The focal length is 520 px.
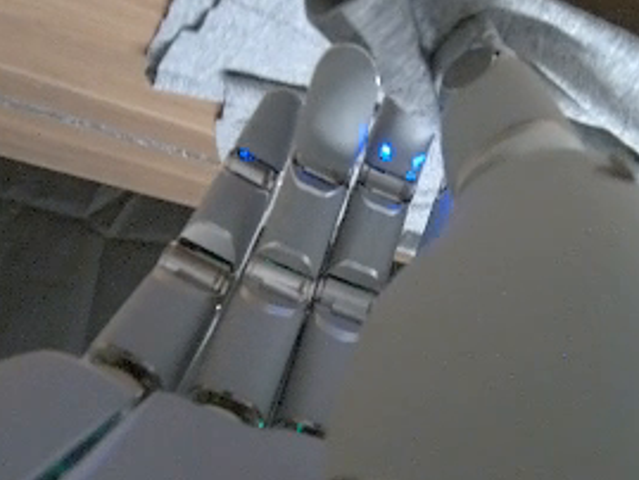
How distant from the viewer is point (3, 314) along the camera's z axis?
2.225 ft

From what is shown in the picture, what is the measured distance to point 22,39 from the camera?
0.330 m

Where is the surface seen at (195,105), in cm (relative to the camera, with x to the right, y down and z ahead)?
(-8.0, -8.0, 36.4)

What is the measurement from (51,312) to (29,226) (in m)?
0.104

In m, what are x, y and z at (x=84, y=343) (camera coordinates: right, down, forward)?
(-0.301, 0.126, 0.691)

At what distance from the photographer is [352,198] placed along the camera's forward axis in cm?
12.5

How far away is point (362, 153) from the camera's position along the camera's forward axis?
12.5cm

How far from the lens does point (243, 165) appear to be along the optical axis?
0.401 feet

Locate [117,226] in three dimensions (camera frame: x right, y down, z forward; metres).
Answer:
(-0.264, -0.012, 0.720)

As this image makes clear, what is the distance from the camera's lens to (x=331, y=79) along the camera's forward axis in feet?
0.409

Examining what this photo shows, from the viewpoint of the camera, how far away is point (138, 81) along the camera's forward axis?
348mm

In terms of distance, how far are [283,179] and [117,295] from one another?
0.645m

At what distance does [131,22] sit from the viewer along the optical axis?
0.279m

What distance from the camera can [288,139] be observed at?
0.126 metres
